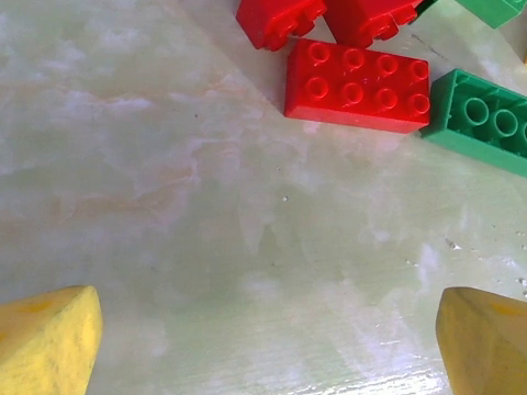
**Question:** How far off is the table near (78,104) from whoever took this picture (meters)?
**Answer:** 0.182

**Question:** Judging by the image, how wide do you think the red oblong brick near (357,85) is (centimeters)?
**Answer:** 3.4

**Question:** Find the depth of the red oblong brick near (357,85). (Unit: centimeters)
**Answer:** 18.5

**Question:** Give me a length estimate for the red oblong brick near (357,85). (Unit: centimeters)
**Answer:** 6.6

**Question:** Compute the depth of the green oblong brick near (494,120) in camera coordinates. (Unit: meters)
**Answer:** 0.199

